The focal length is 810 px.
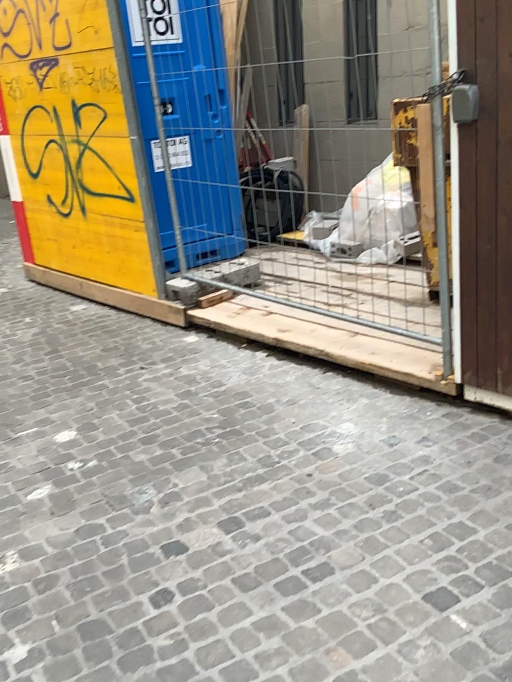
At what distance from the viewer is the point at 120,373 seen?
4.36 metres

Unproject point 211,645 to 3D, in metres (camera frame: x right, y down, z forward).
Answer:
(-0.12, 0.84, 2.22)

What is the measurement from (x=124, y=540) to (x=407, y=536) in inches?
38.2

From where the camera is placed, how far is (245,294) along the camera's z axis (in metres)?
5.00

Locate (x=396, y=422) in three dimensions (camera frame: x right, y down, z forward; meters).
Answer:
(0.60, 0.35, 3.39)

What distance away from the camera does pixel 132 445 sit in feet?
11.5

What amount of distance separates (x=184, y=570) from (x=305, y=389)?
147cm

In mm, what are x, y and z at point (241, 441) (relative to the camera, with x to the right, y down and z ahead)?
(-61, 429, 3417)

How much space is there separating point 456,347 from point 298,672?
175 centimetres

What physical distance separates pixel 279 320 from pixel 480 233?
5.09 ft

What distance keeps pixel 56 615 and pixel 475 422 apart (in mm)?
1803

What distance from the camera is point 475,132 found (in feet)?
9.87

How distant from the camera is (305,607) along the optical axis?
7.61 feet

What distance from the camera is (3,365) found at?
4671 mm

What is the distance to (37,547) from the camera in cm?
281

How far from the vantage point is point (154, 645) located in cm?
225

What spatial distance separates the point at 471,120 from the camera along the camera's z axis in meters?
3.01
